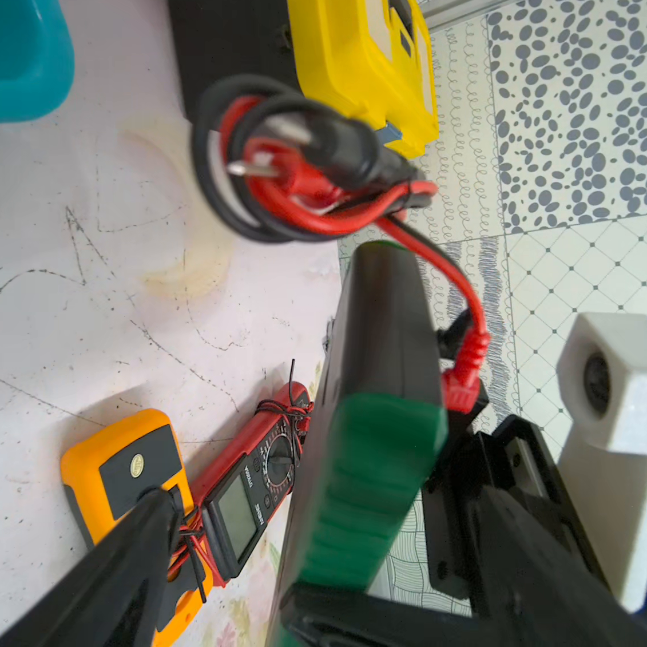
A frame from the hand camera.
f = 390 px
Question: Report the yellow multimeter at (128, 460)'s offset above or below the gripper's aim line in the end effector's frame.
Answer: 11.4 cm down

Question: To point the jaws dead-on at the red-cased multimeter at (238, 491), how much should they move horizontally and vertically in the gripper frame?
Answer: 7.7 cm left / 21.3 cm down

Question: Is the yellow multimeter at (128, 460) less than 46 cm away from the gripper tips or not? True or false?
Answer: True

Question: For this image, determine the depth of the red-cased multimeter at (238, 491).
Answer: Roughly 34.5 cm

